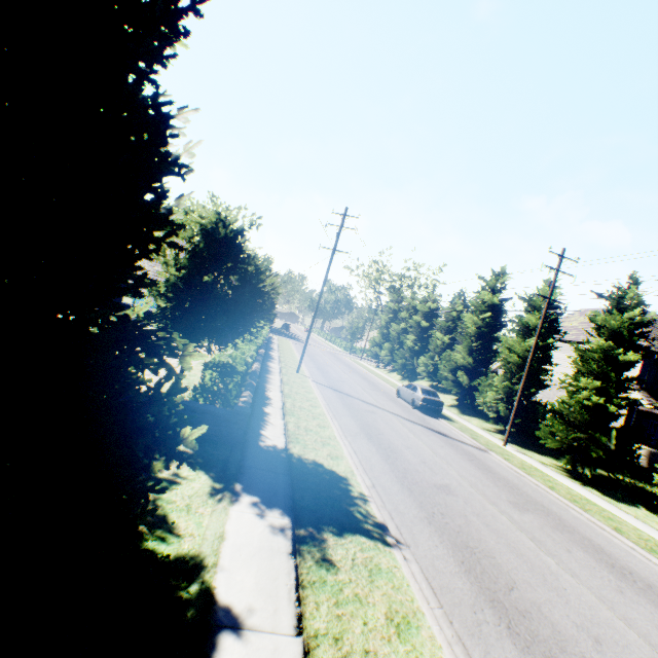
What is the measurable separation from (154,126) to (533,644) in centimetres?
903

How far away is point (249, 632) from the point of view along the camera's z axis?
3.84 metres

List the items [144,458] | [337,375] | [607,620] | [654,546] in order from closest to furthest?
[144,458], [607,620], [654,546], [337,375]

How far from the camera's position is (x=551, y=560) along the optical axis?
25.6 ft

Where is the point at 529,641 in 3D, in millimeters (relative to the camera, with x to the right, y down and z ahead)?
(3138, 4872, 5137)

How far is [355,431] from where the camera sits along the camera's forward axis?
1358 centimetres

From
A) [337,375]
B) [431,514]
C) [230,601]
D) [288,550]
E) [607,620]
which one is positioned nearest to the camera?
[230,601]

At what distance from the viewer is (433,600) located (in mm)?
5387

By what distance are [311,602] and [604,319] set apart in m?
19.5

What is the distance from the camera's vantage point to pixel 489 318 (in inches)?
1041

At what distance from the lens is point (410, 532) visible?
724 centimetres

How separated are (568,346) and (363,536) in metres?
28.6

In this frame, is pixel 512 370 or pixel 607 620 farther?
pixel 512 370

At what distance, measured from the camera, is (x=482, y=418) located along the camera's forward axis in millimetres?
25766

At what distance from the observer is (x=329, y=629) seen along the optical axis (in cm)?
418

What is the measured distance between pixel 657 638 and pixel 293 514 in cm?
711

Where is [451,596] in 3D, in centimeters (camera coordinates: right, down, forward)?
(209, 456, 561)

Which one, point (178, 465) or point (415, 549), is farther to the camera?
point (415, 549)

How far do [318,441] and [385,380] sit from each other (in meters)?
24.6

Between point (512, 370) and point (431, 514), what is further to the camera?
point (512, 370)

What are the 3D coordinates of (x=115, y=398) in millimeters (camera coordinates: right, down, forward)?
(-2196, 714, 3387)

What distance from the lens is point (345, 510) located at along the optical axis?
710 centimetres

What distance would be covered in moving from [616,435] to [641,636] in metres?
12.6
